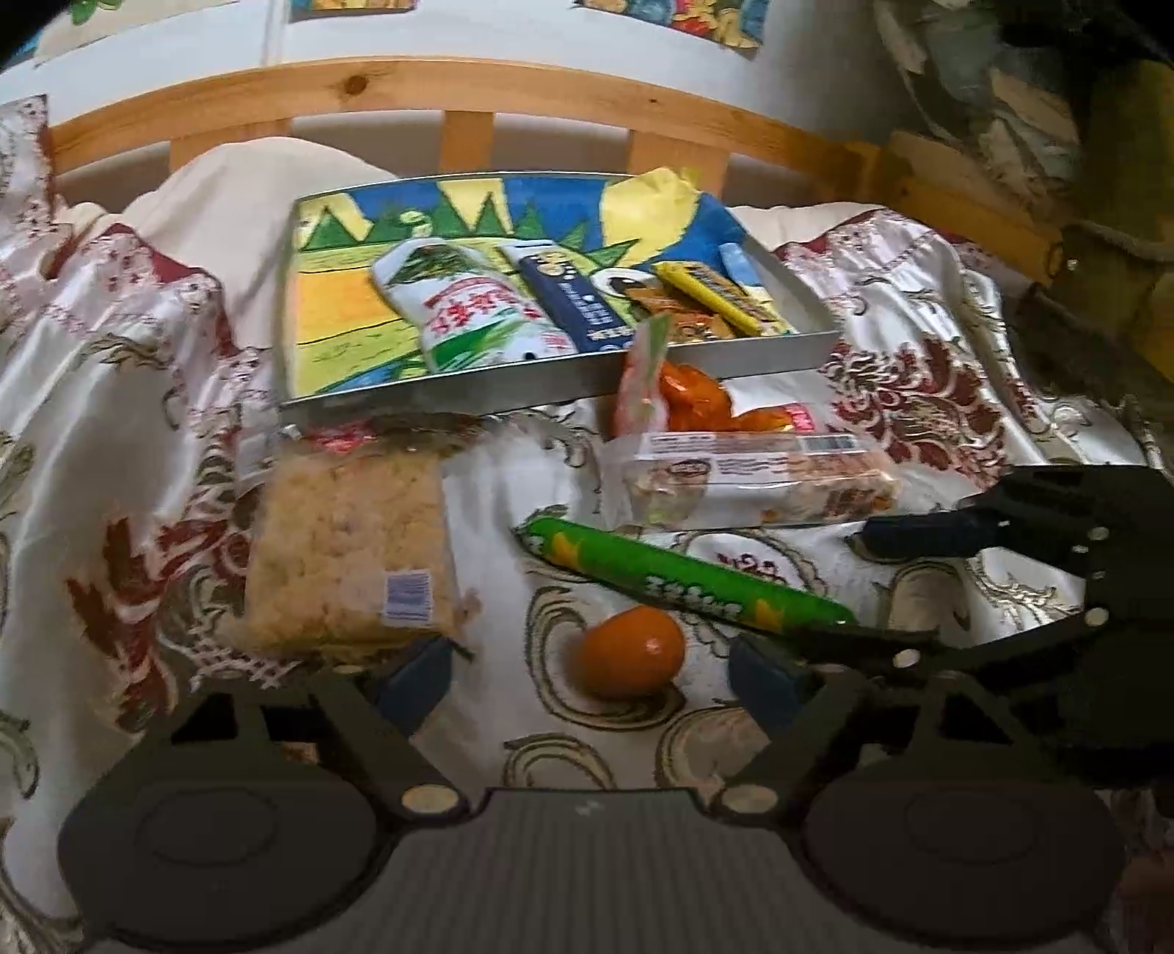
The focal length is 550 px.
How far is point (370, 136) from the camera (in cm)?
37.4
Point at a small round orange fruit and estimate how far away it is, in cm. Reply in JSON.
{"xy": [633, 654], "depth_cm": 16.5}
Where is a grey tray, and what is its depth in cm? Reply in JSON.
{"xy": [499, 389], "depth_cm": 25.8}
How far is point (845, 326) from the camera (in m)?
0.399
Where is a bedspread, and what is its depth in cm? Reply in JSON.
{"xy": [136, 409], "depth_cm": 18.4}
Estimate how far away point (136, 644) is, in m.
0.136
